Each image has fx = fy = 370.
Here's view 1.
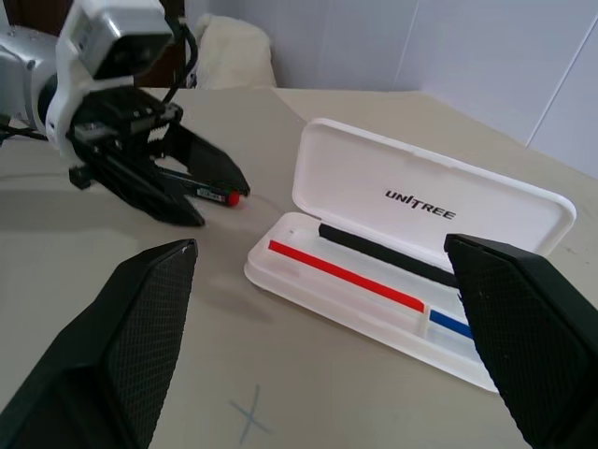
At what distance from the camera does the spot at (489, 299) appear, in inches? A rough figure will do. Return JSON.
{"value_in": 3}

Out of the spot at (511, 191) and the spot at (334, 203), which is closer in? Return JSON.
{"value": "spot at (511, 191)"}

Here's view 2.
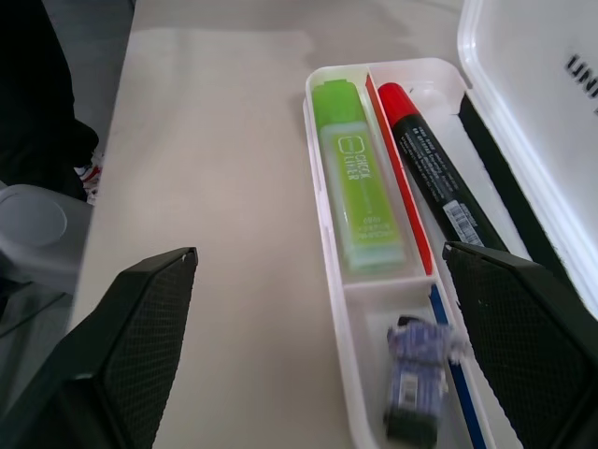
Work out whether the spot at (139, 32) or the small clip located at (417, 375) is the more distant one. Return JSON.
{"value": "spot at (139, 32)"}

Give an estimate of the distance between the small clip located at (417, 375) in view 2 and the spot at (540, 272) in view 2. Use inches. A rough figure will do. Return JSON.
{"value_in": 3}

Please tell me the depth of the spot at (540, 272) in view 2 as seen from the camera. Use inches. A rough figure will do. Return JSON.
{"value_in": 3}

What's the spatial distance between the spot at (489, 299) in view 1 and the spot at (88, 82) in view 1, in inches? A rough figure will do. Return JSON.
{"value_in": 10}

